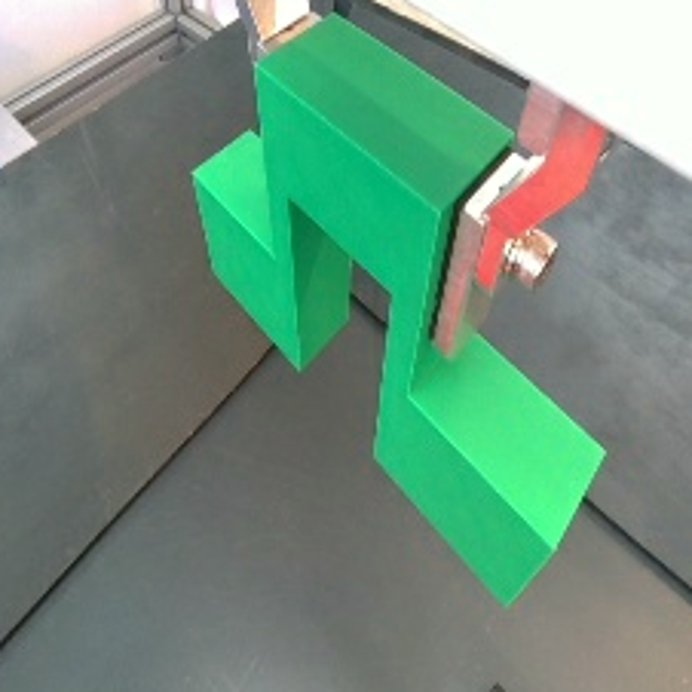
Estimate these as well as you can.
[INFO] front-most of point 577,136, point 228,571: point 577,136
[INFO] depth offset point 142,359 relative to point 491,44: 0.317 meters
[INFO] point 662,111 range from camera: 0.062 meters
[INFO] Euclidean point 142,359–point 292,258: 0.266 meters
